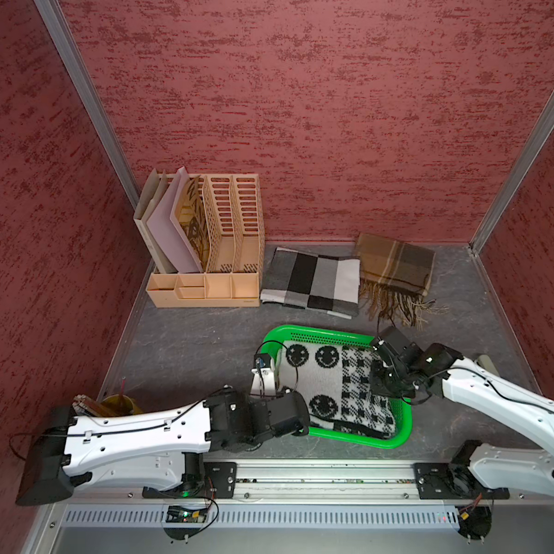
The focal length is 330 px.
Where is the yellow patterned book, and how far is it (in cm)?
(190, 218), 101.1 cm
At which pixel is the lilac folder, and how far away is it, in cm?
(175, 248), 100.4 cm
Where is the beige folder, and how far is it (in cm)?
(162, 265), 99.3 cm
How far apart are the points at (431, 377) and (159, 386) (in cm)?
70.1
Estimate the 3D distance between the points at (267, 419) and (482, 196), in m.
1.000
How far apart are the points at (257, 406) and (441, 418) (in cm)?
54.3
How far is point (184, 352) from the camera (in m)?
0.958
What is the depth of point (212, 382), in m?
0.909
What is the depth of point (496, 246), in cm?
116.3
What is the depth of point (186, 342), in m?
0.976
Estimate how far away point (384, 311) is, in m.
1.051
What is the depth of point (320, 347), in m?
0.893
